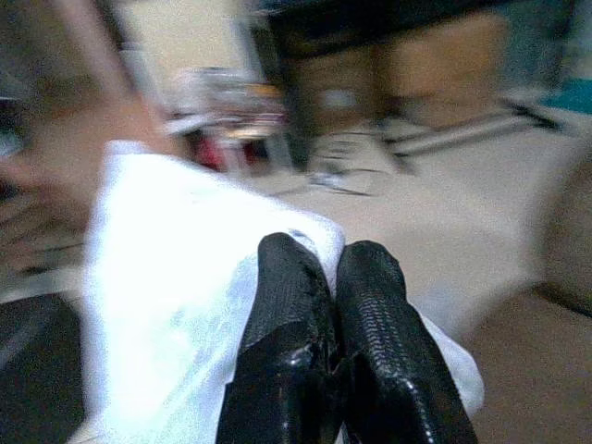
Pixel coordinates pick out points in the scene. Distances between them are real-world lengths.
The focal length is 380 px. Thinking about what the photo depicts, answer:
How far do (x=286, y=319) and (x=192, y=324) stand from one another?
0.187 feet

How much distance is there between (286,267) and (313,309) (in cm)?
1.4

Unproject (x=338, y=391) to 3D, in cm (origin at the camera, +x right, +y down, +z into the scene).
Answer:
(0.7, 2.8, 6.2)

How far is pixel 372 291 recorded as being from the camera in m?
0.07

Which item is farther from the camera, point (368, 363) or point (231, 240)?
point (231, 240)

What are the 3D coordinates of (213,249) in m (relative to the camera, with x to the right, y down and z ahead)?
(-0.027, 0.010, 0.120)

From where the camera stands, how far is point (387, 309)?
0.214 ft

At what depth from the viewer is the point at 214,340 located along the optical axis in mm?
100

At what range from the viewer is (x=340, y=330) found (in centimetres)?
6.9

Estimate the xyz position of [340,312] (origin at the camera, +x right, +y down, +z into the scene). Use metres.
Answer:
(0.008, 0.018, 0.072)

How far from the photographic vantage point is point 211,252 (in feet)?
0.39

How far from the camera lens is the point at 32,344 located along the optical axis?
869mm

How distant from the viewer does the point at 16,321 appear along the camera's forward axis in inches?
35.01

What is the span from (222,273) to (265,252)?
3.1 cm

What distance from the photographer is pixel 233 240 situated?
11.7 cm

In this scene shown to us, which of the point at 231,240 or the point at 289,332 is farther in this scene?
the point at 231,240

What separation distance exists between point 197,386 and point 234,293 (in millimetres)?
25

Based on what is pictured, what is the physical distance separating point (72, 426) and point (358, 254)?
3.770 feet

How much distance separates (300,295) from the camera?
6.6cm
